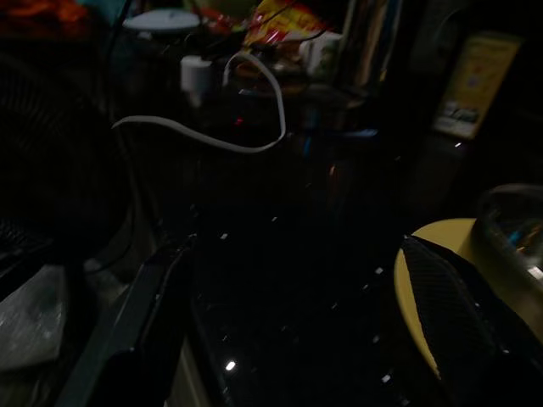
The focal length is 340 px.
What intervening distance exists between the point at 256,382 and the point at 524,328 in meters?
0.132

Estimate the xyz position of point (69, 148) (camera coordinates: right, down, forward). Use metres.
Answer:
(-0.286, -0.064, 0.492)

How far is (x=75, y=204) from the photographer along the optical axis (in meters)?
0.537

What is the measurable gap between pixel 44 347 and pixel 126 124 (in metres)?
0.526

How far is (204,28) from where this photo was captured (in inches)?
36.99

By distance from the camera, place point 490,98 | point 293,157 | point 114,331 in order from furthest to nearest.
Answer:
point 490,98
point 293,157
point 114,331

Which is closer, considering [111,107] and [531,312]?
[531,312]

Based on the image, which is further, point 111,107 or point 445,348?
point 111,107

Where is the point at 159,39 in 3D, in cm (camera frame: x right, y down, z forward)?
(-26.6, -37.3, 83.2)

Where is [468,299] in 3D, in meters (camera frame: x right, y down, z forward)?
(0.044, 0.023, 0.075)

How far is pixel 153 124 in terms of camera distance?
1.380ft

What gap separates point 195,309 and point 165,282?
5.32 inches

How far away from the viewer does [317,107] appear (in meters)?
0.482

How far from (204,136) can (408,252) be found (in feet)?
1.020

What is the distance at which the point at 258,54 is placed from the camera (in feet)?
2.119

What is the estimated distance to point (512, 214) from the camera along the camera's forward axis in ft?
0.705

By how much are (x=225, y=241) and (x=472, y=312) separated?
202 mm

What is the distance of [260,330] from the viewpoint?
19.5cm

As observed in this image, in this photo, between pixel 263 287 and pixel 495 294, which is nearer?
pixel 495 294

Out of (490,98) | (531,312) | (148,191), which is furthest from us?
(490,98)

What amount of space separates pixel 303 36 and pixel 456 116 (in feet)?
1.285

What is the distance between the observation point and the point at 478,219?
204 mm

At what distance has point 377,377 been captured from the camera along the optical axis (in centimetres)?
17.8
